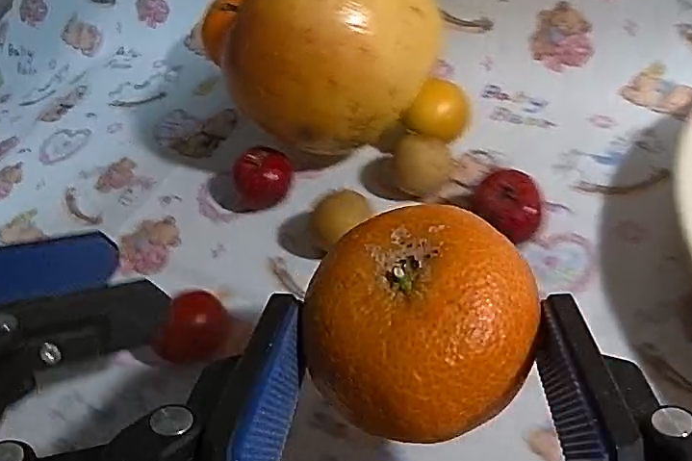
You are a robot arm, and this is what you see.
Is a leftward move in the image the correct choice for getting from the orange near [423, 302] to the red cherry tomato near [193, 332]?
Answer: Yes.
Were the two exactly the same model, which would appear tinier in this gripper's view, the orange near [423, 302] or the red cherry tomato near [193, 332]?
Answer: The red cherry tomato.
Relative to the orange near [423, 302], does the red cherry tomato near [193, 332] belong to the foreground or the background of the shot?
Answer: The background.
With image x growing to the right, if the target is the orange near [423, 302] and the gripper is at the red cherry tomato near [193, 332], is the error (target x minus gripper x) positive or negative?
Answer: Positive.
